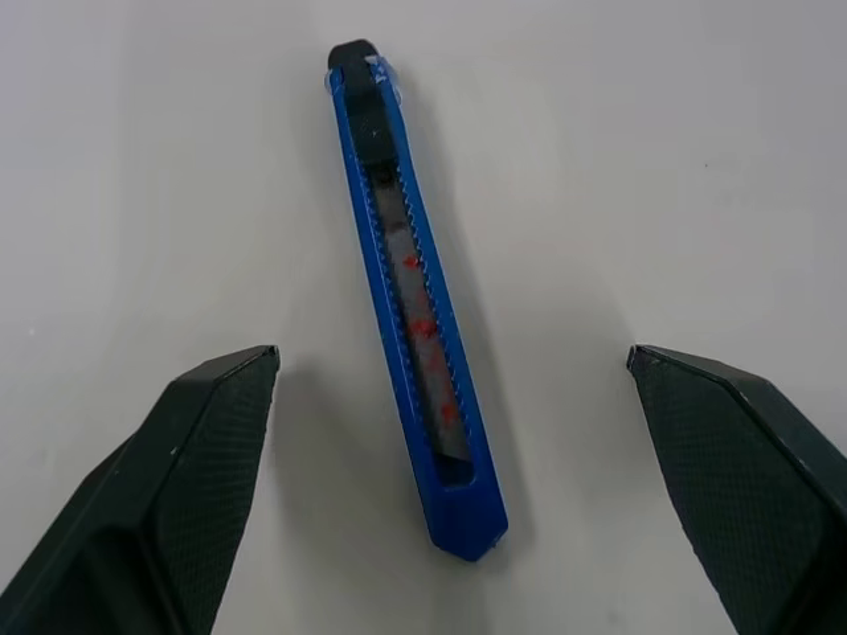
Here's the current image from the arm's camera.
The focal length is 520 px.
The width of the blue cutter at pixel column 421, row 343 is 1.5 cm.
